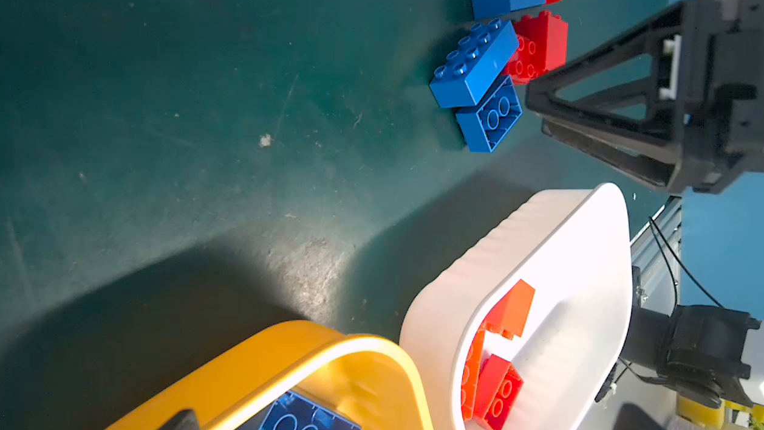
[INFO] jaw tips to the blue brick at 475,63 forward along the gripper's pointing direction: 0.199 m
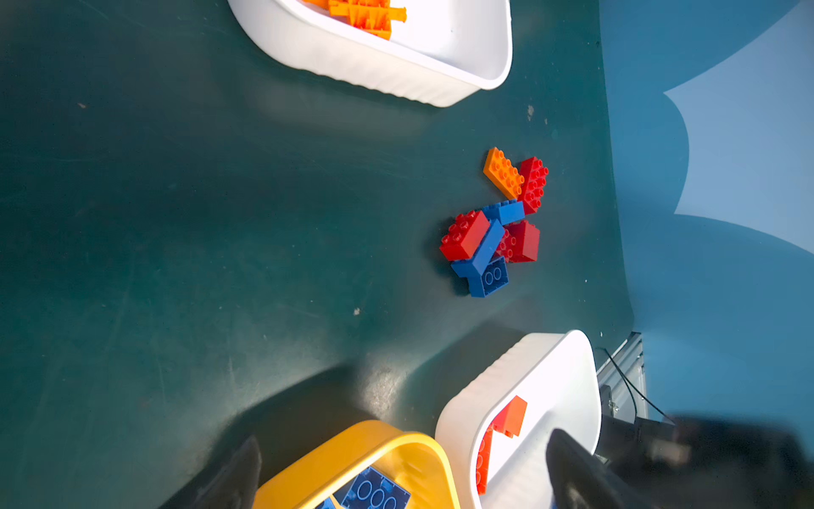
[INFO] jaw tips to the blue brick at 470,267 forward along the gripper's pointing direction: 0.204 m
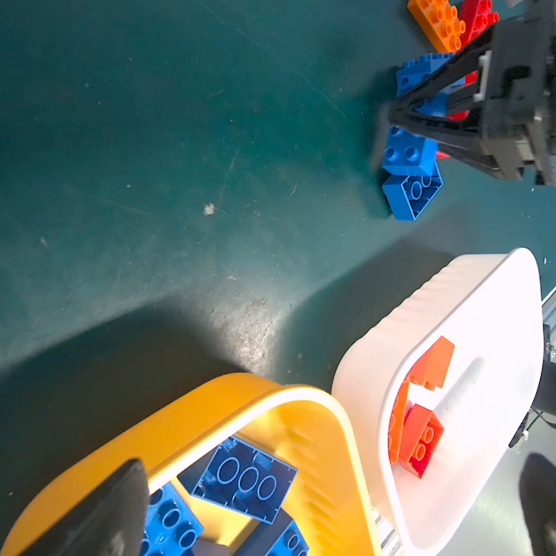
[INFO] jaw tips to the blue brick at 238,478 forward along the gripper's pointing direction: 0.070 m
